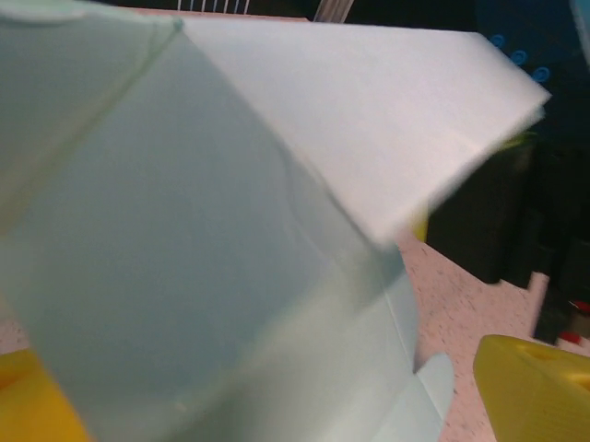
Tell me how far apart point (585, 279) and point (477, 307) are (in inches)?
9.62

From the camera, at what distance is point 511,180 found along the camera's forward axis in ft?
0.43

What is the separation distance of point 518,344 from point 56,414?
9.9cm

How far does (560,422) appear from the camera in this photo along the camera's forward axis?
6.5 cm

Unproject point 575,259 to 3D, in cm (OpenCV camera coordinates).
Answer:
(9.0, 1.2, 11.4)

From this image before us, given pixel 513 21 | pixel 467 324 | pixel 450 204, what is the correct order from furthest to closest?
pixel 513 21, pixel 467 324, pixel 450 204

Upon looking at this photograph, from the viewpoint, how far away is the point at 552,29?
0.43 meters

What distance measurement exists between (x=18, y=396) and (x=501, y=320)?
0.37 m

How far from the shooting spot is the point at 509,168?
0.13 metres

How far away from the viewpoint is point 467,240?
15.1 centimetres

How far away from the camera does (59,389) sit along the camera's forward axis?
7.1 centimetres

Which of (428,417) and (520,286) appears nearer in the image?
(520,286)

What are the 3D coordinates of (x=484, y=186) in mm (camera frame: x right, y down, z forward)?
(74, -13, 140)

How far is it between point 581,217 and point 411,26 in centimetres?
53.5

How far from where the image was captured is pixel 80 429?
77 mm

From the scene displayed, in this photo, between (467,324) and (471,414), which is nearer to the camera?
(471,414)

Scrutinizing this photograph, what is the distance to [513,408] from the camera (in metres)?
0.08

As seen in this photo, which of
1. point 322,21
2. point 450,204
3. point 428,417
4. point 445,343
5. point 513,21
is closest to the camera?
point 450,204

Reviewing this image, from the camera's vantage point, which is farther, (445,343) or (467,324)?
(467,324)

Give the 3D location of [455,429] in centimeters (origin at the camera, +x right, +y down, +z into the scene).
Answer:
(11.4, 14.8, 25.2)

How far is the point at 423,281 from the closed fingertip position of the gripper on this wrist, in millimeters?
268

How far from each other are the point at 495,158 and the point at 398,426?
188 millimetres

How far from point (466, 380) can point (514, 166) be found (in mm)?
216

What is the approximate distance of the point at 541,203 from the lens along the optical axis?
0.13 m

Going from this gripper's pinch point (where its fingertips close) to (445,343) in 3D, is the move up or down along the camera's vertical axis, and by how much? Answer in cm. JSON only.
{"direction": "down", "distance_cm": 6.8}

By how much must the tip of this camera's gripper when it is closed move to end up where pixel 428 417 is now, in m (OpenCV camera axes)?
(0.091, 0.102, 0.152)
